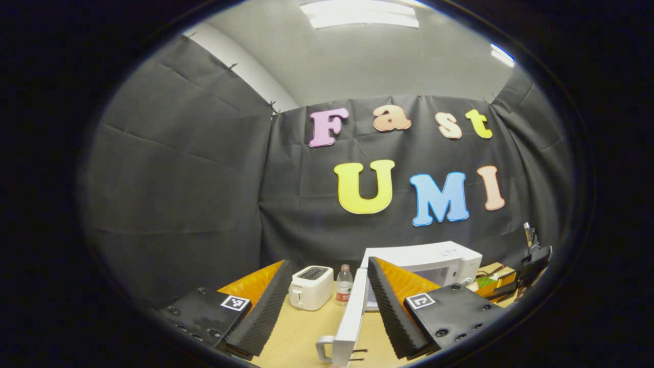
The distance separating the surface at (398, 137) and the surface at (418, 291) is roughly 41 inches.
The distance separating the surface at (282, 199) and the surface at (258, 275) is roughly 35 inches.
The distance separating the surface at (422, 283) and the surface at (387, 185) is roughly 33 inches.
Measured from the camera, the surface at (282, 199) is 38 inches away.
